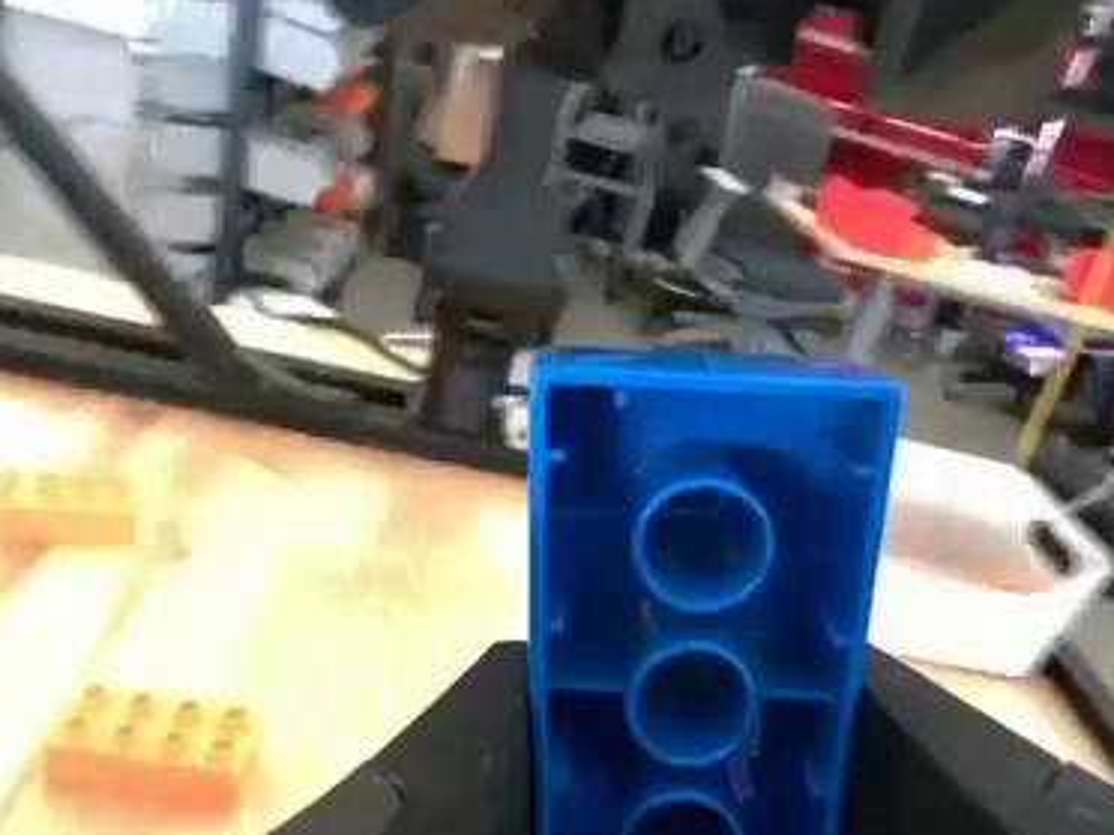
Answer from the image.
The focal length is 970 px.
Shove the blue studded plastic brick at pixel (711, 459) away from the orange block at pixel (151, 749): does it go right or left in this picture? Right.
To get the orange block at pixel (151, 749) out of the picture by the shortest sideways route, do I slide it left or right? Left.
